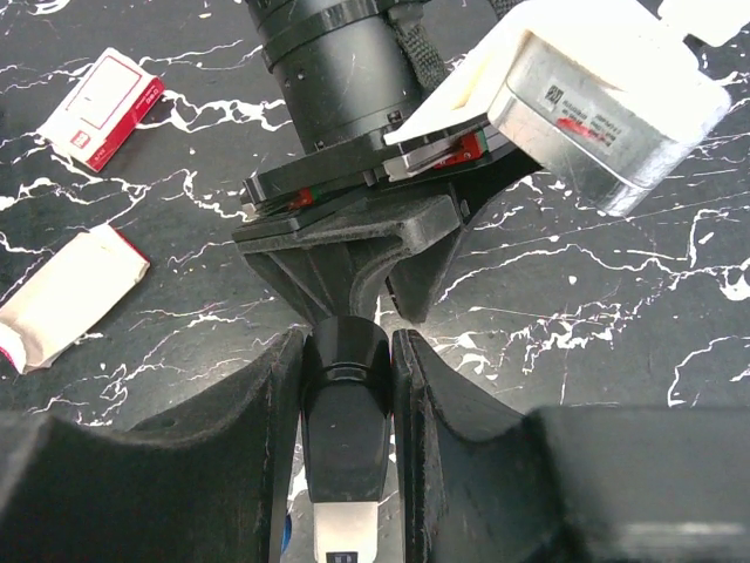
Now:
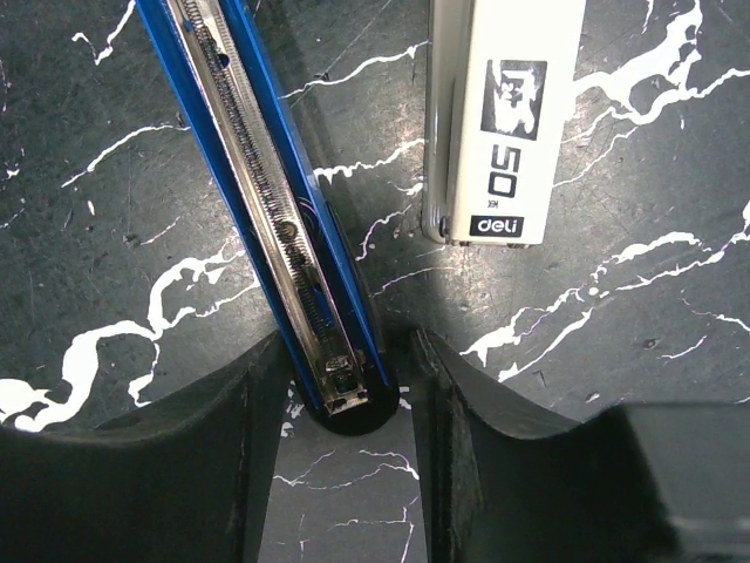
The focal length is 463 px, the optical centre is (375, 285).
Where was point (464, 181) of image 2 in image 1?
out of view
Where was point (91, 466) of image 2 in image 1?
on the gripper
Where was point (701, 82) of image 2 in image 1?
out of view
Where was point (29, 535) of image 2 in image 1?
on the gripper
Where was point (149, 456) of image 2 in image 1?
on the gripper
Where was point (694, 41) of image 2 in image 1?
out of view
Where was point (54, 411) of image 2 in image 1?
out of view
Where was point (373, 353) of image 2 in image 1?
moved
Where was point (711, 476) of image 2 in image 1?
on the gripper
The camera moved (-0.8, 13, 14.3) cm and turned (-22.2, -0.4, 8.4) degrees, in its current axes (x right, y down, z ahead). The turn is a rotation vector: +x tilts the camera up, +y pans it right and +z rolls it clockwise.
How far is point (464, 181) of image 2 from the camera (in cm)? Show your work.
Same point in image 1: out of view, so can't triangulate
Estimated depth ≈ 10.9 cm
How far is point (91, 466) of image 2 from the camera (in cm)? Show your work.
Same point in image 1: it moves with the camera, so can't triangulate
Estimated depth ≈ 4.5 cm
